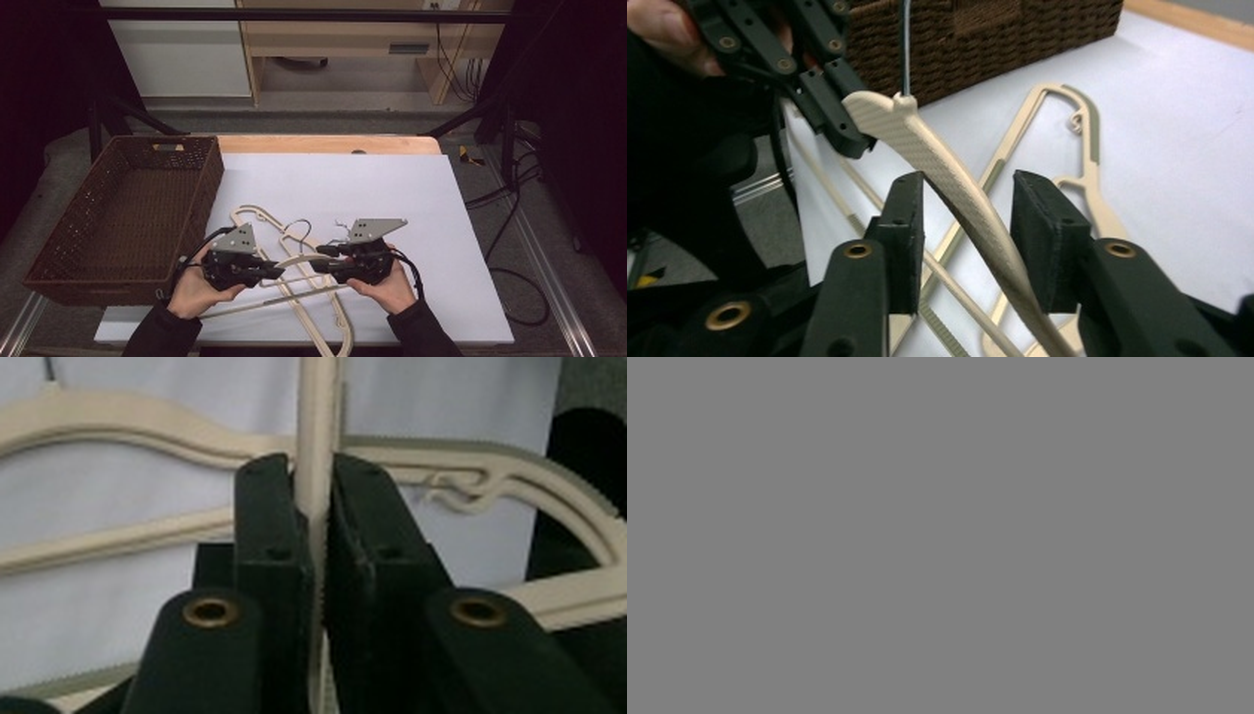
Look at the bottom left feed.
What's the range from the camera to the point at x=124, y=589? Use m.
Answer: 0.223
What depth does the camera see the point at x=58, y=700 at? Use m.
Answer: 0.194
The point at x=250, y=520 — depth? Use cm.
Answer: 8.7
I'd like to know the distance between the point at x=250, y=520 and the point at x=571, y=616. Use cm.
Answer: 19.5
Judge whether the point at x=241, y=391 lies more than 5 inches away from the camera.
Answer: yes
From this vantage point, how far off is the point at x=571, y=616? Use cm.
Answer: 25.1
